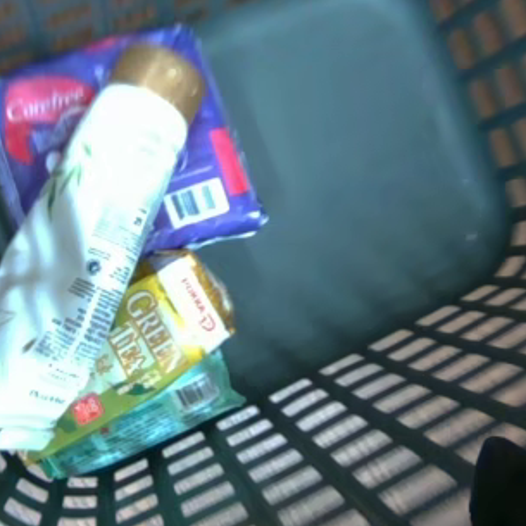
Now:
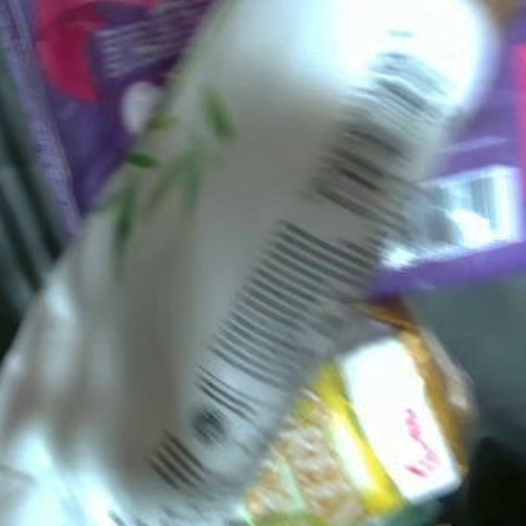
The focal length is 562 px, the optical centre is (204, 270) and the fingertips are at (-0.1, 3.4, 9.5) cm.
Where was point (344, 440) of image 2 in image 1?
[167, 316]
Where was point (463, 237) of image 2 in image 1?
[202, 211]
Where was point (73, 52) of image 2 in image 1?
[21, 143]
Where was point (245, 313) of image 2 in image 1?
[105, 218]
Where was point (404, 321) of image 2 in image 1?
[186, 252]
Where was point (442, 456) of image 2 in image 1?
[216, 318]
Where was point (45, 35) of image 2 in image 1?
[8, 136]
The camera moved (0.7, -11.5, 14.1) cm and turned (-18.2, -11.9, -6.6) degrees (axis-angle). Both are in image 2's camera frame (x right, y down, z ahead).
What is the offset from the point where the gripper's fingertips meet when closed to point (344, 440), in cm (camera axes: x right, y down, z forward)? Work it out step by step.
In image 1: (167, 316)
Lens distortion: small
With the camera's turn undone = (167, 316) rotated by (18.2, 11.9, 6.6) degrees = (291, 136)
Disparity in y = 136 − 440 = -304 px
Pixels from centre = 136 − 270 = -134 px
Depth = (focal length × move down − pixels from centre × move ahead) ÷ disparity = (562 × (-11.5) − (-134) × 14.1) ÷ (-304) = (-6463 − (-1889.4)) ÷ (-304) = -4573.6 ÷ (-304) = 15.0 cm
Right of the camera = (x − centre x) × depth ÷ focal length = (344 − 204) × 15.0 ÷ 562 = 3.7 cm
Down from the camera = (y − centre y) × depth ÷ focal length = (440 − 270) × 15.0 ÷ 562 = 4.5 cm
Offset = (right, down, depth) − fingertips = (3.7, 4.5, 15.0) − (-0.1, 3.4, 9.5) = (3.8, 1.1, 5.5) cm
Between the fingers? no
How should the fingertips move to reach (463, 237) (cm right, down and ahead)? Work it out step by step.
In image 1: (202, 211)
Lens distortion: small
With the camera's turn undone = (202, 211) rotated by (18.2, 11.9, 6.6) degrees = (345, 21)
Disparity in y = 21 − 237 = -216 px
Pixels from centre = 21 − 270 = -249 px
Depth = (focal length × move down − pixels from centre × move ahead) ÷ disparity = (562 × (-11.5) − (-249) × 14.1) ÷ (-216) = (-6463 − (-3510.9)) ÷ (-216) = -2952.1 ÷ (-216) = 13.7 cm
Right of the camera = (x − centre x) × depth ÷ focal length = (463 − 204) × 13.7 ÷ 562 = 6.3 cm
Down from the camera = (y − centre y) × depth ÷ focal length = (237 − 270) × 13.7 ÷ 562 = -0.8 cm
Offset = (right, down, depth) − fingertips = (6.3, -0.8, 13.7) − (-0.1, 3.4, 9.5) = (6.4, -4.2, 4.2) cm
Between the fingers? no
